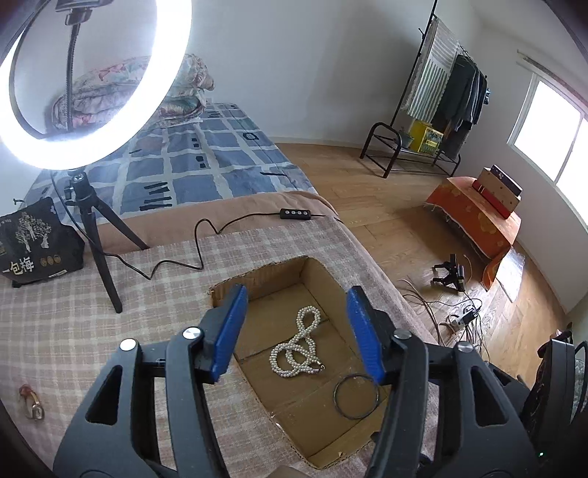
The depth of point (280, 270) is 33.0 centimeters.
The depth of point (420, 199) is 157.6 centimeters.
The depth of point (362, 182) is 150.4 centimeters.
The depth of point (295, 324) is 31.5 centimeters.
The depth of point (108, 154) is 17.1 centimeters.
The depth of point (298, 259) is 33.7 centimeters.
